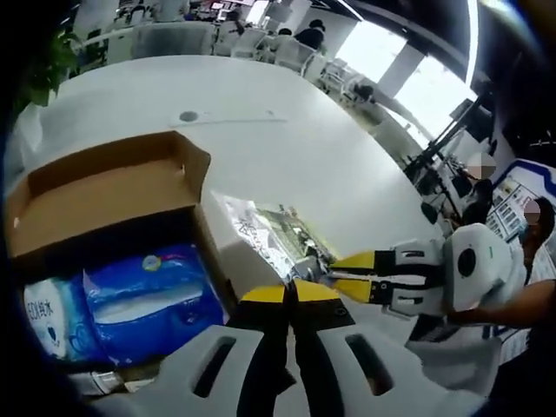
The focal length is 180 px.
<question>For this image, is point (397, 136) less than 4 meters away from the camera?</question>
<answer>Yep.</answer>
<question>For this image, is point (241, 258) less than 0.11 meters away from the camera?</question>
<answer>Nope.</answer>
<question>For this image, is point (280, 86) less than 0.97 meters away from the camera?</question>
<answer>Yep.</answer>
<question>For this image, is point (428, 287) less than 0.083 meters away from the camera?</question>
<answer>Nope.</answer>
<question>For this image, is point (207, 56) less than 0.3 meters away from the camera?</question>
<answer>Nope.</answer>
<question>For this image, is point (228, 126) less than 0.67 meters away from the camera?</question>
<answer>Yep.</answer>
